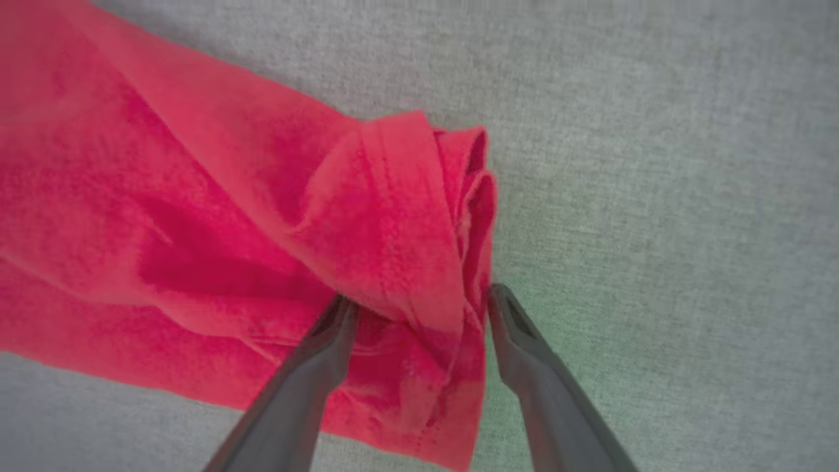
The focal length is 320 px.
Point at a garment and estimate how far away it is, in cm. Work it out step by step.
Location: (211, 204)
Endpoints: (193, 398), (275, 82)
Apparent size = √((275 − 193)² + (398 − 82)²) = 326 px
True size ≈ 11.2 cm
Depth = focal length × true size / apparent size = 320 × 11.2 / 326 = 11.0 cm
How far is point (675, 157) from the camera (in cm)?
9.7
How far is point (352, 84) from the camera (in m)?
0.101
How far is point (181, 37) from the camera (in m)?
0.103
